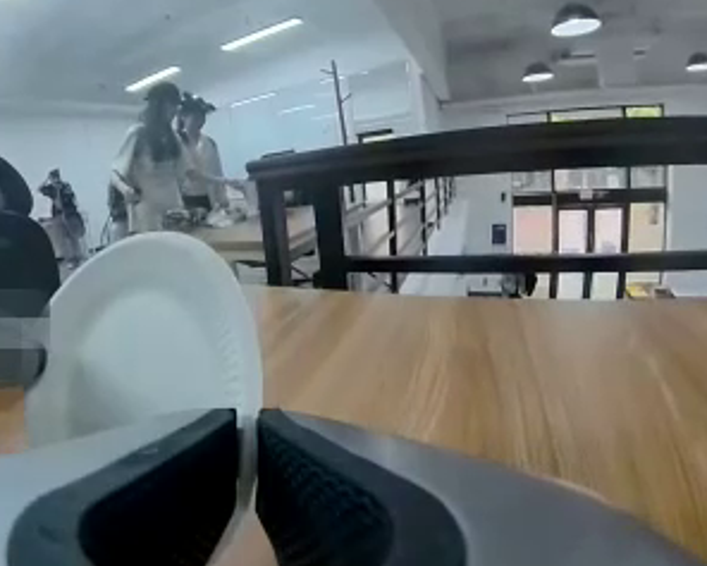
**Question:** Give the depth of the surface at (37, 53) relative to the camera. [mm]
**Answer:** approx. 3246 mm

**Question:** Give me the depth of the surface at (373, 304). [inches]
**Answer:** approx. 23.7 in

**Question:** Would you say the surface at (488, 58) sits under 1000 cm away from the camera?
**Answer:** yep

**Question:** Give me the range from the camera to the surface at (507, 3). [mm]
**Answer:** approx. 4411 mm

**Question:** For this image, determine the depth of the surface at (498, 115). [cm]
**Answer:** approx. 604.1 cm

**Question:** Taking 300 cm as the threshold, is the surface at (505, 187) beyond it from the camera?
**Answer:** yep

